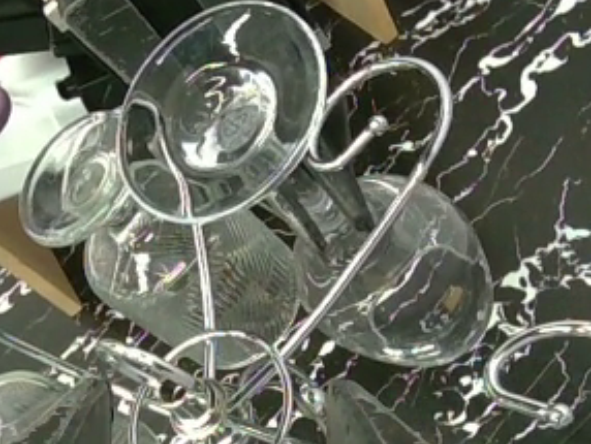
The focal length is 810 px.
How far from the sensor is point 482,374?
559mm

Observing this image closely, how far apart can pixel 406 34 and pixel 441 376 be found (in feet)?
1.119

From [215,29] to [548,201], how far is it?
0.415m

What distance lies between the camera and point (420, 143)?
690 millimetres

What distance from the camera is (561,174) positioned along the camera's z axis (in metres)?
0.620

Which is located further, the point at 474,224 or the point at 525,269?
the point at 474,224

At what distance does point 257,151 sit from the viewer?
9.50 inches

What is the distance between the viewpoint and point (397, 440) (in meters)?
0.108

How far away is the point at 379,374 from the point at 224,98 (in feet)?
1.237

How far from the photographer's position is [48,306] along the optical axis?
0.771 metres

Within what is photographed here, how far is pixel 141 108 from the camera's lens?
0.839ft

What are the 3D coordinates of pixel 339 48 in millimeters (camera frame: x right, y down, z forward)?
(40, -163, 793)

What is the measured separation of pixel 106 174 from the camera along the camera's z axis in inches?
11.76

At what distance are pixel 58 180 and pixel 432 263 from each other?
0.146 m

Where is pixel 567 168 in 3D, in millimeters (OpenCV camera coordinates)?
(199, -38, 620)

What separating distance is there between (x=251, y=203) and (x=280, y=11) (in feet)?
0.192

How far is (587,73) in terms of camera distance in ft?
2.161

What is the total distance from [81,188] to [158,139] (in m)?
0.062

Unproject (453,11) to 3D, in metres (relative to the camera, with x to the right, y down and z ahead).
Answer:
(0.140, -0.187, 0.756)
